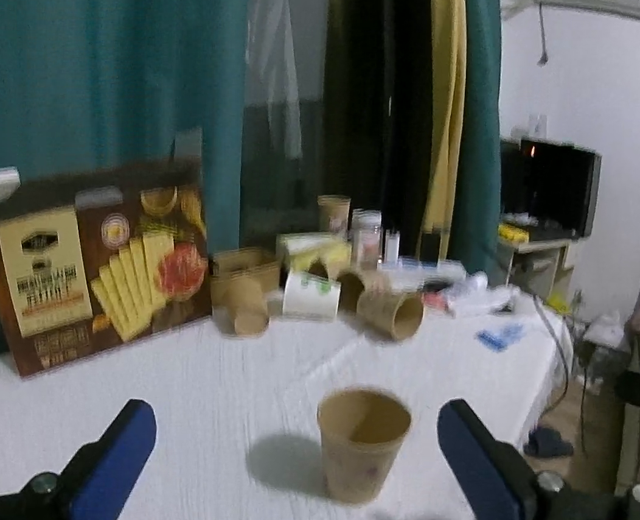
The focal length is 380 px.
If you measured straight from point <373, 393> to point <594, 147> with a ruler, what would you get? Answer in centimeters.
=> 217.2cm
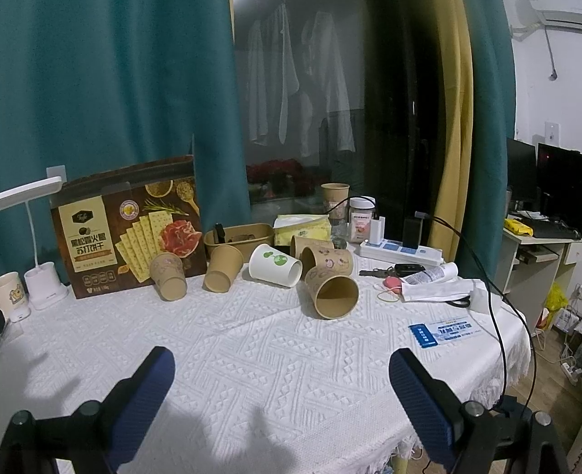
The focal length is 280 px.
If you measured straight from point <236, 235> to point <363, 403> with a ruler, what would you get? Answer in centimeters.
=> 53.9cm
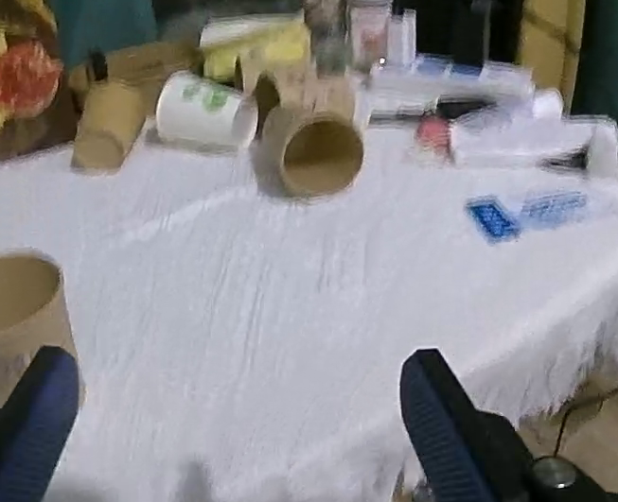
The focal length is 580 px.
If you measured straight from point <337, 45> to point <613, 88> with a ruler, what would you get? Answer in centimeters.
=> 62.2cm
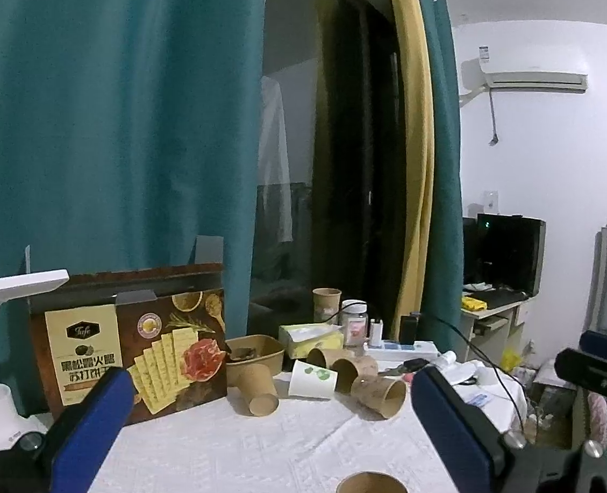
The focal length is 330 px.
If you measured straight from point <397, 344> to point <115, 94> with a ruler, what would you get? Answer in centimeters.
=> 84.0cm
